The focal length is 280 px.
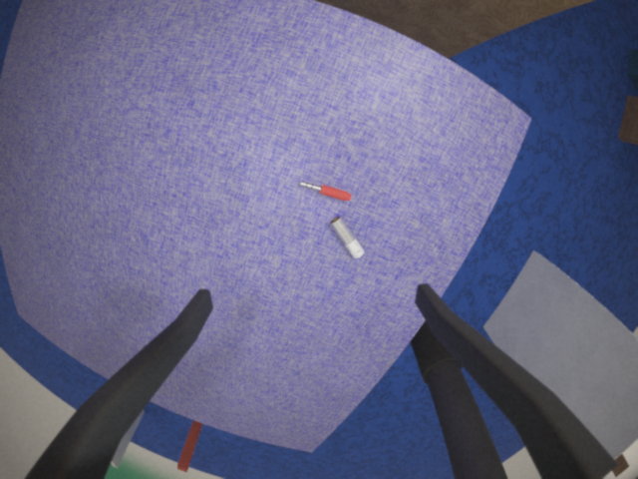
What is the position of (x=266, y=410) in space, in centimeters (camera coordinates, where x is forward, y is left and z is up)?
(58.9, 12.8, -41.9)

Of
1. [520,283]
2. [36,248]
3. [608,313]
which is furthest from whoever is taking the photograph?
[520,283]

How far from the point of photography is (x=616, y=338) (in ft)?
2.171

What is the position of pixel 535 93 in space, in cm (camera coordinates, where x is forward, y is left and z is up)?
(104.2, -117.2, 78.9)

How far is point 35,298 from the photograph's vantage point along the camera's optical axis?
50.1 centimetres

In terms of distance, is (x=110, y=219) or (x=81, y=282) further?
(x=81, y=282)

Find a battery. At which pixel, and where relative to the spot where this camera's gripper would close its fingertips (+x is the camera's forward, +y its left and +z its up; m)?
[347,237], offset (0.268, -0.042, 0.030)

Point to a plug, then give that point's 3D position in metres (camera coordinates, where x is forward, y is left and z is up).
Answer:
(328, 191), at (0.371, -0.013, 0.065)

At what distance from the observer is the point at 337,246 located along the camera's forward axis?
416 mm

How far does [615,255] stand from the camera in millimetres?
1401

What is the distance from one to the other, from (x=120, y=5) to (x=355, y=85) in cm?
42.3

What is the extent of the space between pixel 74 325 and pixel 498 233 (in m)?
1.893

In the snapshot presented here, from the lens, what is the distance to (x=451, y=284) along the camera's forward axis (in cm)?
148.8

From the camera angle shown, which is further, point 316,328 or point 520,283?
point 520,283

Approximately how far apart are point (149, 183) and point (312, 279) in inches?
12.06

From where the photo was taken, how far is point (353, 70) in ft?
1.045

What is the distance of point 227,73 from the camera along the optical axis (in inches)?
12.61

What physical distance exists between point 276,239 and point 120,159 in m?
0.297

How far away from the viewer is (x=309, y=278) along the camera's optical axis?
1.437 feet
